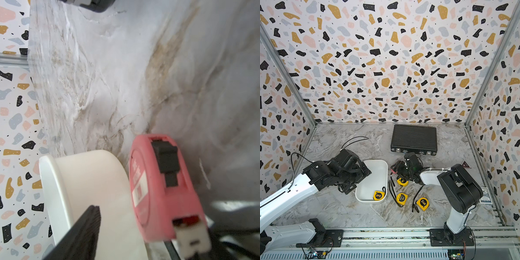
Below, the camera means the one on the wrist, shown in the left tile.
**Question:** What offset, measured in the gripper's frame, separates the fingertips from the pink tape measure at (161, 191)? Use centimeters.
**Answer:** Move the gripper 1.0 cm right, 3.3 cm up and 1.3 cm back.

